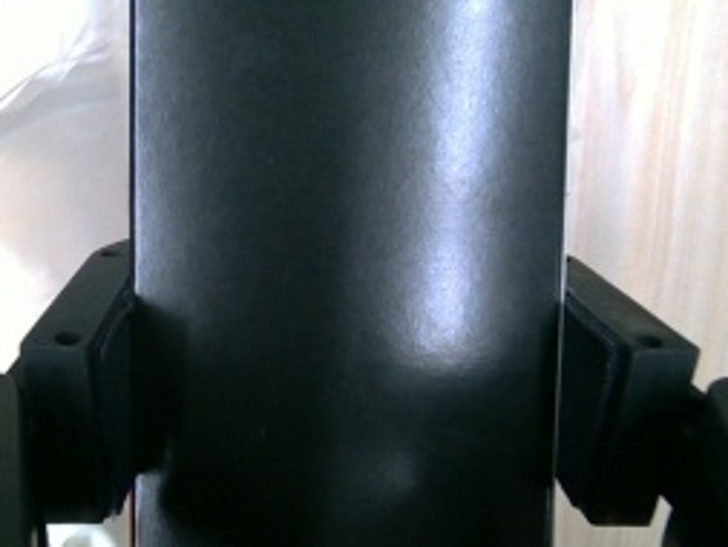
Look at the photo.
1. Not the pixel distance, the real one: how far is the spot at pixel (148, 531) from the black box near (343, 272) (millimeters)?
46 millimeters
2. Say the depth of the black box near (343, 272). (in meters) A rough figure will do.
0.08 meters
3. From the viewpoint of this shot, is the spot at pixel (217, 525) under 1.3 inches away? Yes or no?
no
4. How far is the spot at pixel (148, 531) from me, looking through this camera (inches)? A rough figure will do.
3 inches
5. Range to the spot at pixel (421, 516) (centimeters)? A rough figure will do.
9 centimeters
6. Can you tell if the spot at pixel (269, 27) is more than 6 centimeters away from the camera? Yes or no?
yes
